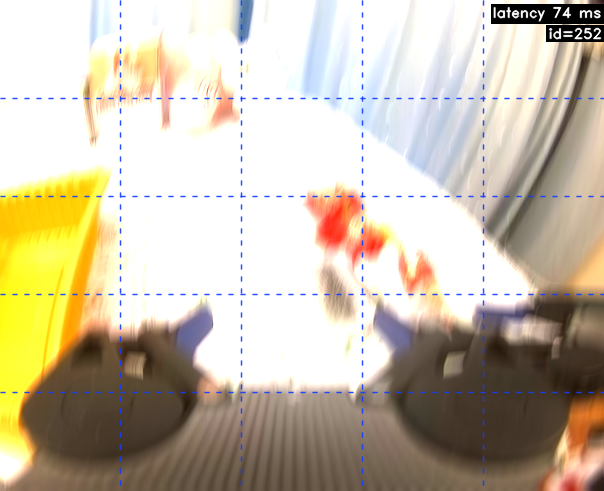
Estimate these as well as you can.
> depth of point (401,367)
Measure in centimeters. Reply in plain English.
6.7 cm.
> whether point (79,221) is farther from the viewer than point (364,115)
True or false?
false
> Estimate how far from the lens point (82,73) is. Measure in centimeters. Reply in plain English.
54.5 cm, roughly.
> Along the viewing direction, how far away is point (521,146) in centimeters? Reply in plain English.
Depth: 77.4 cm.
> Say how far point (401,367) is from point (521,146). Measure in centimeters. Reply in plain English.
About 116.1 cm, straight-line.
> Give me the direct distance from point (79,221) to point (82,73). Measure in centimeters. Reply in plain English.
They're about 68.4 cm apart.
